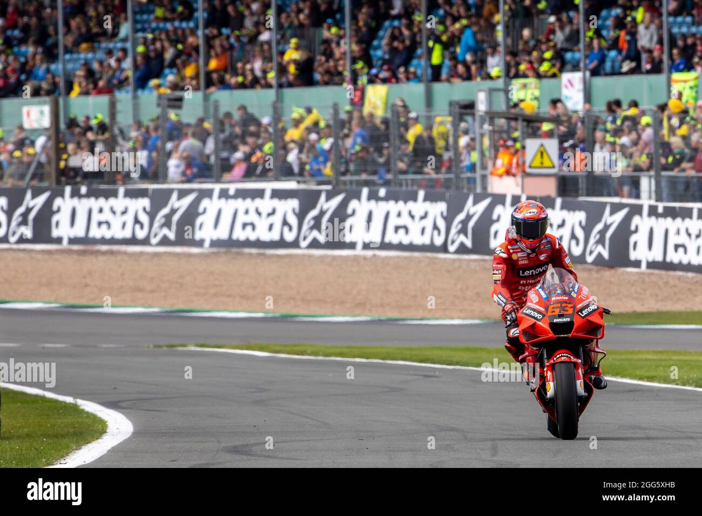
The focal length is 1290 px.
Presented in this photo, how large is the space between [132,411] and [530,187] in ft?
41.8

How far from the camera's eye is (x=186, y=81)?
30.7 m

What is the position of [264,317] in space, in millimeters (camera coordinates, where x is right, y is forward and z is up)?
(-1281, 19109, -882)

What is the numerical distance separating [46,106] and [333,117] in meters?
7.18

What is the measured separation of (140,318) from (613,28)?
1140 cm

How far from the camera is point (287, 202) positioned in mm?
24703

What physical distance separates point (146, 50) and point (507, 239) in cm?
2318

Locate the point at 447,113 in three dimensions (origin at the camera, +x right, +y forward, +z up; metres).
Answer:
(1.77, 23.67, 2.64)

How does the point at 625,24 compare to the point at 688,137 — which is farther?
the point at 625,24

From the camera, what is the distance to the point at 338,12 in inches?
1178

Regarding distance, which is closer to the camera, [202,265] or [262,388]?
[262,388]

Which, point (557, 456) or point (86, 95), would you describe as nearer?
point (557, 456)

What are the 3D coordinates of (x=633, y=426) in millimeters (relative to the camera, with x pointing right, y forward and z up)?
(2030, 9305, -1214)

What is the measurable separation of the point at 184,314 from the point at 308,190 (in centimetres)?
565

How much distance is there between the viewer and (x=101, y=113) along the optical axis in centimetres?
3067

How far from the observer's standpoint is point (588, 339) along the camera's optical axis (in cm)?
865

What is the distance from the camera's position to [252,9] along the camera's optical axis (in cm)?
3106

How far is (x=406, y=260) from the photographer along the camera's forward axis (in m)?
23.5

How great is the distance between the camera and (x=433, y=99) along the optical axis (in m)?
26.9

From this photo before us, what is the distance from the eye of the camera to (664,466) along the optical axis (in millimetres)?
7465
